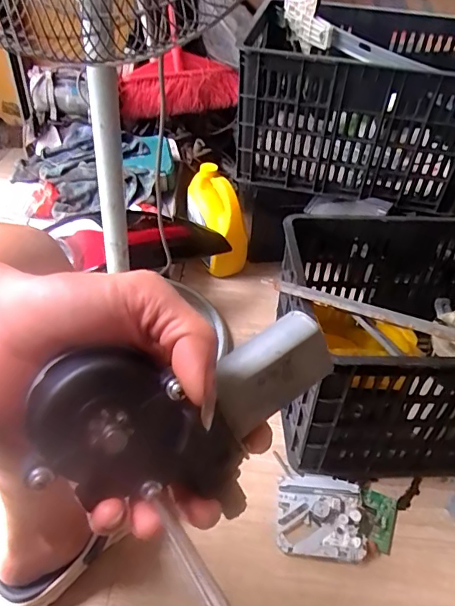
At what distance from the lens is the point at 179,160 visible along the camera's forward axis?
1.243 metres

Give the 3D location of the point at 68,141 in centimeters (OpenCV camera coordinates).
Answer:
(-37.3, -38.0, 111.5)

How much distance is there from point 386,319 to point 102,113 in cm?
45.7

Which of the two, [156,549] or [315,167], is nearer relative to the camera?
[156,549]

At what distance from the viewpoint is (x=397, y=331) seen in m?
0.872

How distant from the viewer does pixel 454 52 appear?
1116 mm

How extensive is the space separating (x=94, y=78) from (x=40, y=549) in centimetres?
57.6

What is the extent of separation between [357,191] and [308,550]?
0.680 meters

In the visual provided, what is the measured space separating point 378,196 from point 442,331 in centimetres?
52.7

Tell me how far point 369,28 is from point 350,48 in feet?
0.688

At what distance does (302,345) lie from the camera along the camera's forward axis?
0.745 feet

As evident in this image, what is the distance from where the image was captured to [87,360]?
0.205 m

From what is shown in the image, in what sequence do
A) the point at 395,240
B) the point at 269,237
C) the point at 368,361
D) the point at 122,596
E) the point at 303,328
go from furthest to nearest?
the point at 269,237, the point at 395,240, the point at 122,596, the point at 368,361, the point at 303,328

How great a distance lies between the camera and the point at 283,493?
72.5cm

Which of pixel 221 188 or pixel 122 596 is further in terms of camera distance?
pixel 221 188

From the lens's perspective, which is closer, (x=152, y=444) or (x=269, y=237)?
(x=152, y=444)

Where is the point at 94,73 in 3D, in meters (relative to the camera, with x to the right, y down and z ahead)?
(-0.164, -0.284, 0.585)

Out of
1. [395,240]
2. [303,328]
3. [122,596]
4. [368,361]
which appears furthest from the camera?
[395,240]

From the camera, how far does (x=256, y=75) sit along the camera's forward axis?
2.746 feet

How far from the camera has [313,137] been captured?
912mm

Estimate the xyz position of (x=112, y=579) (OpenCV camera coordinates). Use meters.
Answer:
(-0.153, 0.369, 0.632)

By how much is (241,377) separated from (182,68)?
1185 mm

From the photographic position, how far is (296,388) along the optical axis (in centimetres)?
23.5
